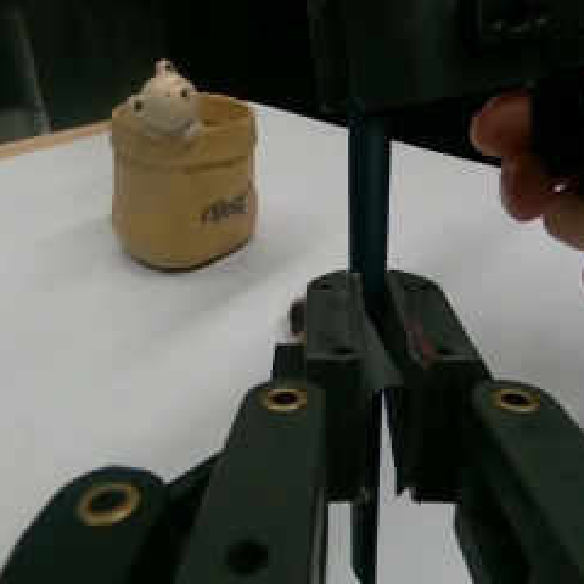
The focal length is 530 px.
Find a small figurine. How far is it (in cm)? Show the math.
Position in the image: (164, 105)
Opposite edges: (145, 86), (195, 135)
Size in the image = √((195 - 145)² + (135 - 86)²) = 70 px
Real size ≈ 3.1 cm
Depth = focal length · real size / size in the image = 530 · 3.1 / 70 = 23.5 cm
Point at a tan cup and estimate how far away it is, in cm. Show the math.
Position in the image: (186, 200)
Opposite edges: (115, 181), (251, 181)
Size in the image = 251 - 115 = 136 px
Real size ≈ 7.2 cm
Depth = focal length · real size / size in the image = 530 · 7.2 / 136 = 28.1 cm
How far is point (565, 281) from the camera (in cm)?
31.2
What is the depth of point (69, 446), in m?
0.193
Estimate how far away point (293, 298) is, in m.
0.282
